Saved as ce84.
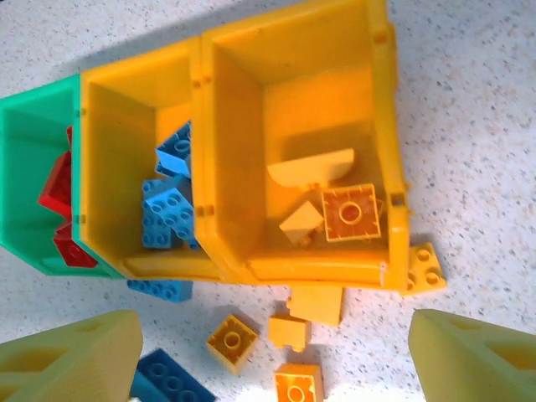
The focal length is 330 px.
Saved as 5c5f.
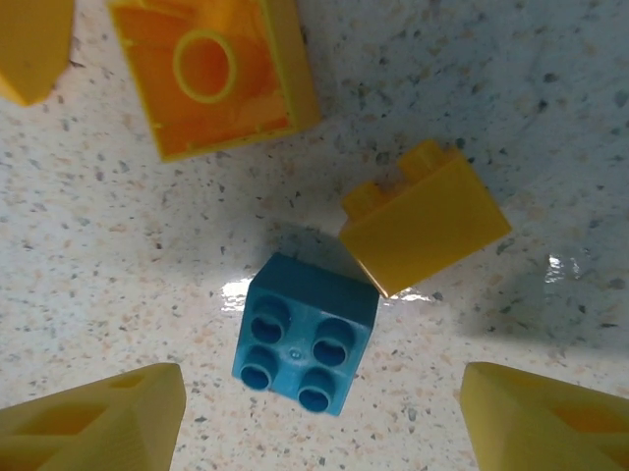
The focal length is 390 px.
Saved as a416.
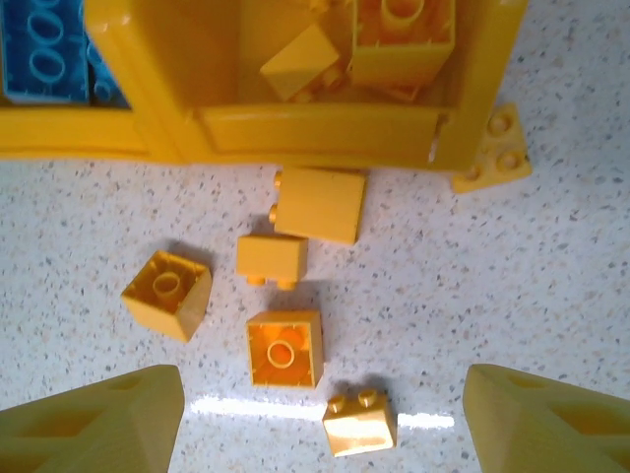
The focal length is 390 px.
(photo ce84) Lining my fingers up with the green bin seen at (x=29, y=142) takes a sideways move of 25.0 cm to the left.
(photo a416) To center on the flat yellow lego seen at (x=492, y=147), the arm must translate right.
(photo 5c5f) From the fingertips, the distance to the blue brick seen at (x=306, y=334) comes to 1.2 cm.
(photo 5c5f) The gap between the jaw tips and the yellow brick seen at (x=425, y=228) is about 4.4 cm.
